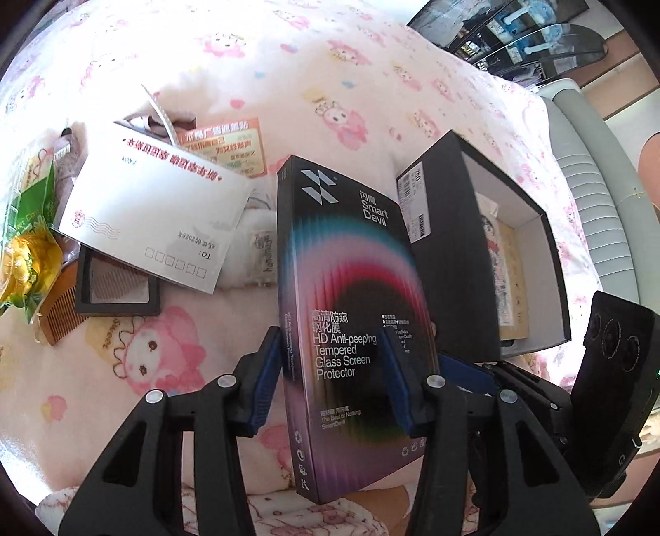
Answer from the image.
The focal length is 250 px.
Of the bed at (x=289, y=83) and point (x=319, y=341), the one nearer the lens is point (x=319, y=341).
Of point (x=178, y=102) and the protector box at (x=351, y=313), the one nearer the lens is the protector box at (x=351, y=313).
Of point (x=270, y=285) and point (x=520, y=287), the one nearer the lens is point (x=270, y=285).
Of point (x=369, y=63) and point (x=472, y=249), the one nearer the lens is point (x=472, y=249).
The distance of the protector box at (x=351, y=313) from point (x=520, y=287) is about 401 millimetres.
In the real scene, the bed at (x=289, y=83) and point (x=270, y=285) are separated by 249 millimetres, point to point.
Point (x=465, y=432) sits 53 millimetres from the camera.
